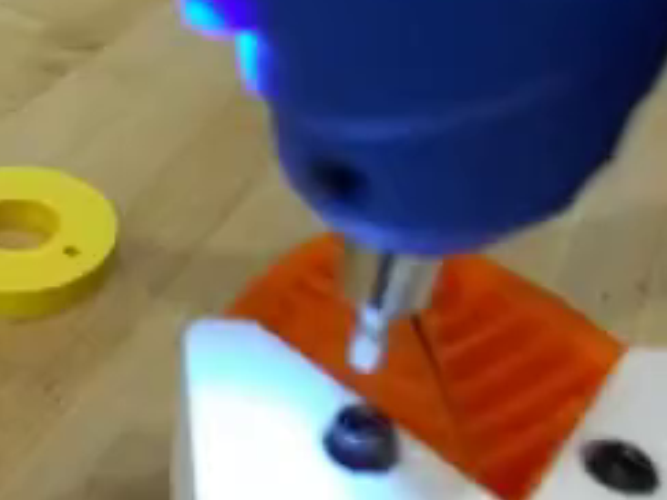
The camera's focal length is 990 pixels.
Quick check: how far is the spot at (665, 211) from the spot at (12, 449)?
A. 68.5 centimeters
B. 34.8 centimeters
B.

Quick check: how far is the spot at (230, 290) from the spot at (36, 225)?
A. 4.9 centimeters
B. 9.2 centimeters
B.

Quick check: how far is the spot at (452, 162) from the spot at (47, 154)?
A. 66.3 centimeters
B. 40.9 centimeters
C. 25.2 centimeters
B.

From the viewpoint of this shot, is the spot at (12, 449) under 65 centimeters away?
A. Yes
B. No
A.

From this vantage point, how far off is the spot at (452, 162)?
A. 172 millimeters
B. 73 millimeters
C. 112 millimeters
C.

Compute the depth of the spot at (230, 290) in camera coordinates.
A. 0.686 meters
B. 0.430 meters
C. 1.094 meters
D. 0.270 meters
B.

